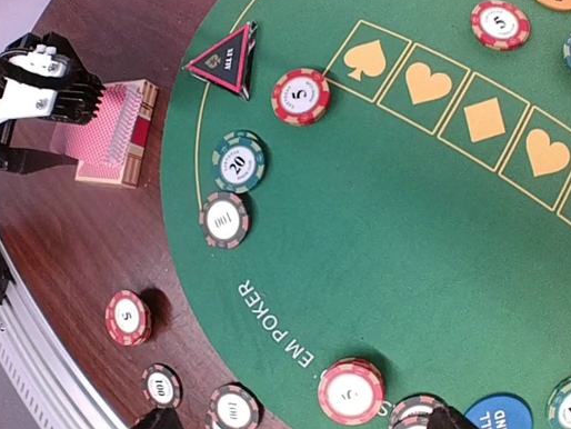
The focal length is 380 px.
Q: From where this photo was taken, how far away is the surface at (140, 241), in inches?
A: roughly 11.6 in
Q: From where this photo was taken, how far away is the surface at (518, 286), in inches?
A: roughly 7.6 in
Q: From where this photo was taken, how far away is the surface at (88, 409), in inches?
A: roughly 11.8 in
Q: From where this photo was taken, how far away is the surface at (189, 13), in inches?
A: roughly 12.2 in
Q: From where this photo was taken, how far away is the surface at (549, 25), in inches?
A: roughly 7.8 in
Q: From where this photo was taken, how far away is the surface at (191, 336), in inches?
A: roughly 10.5 in
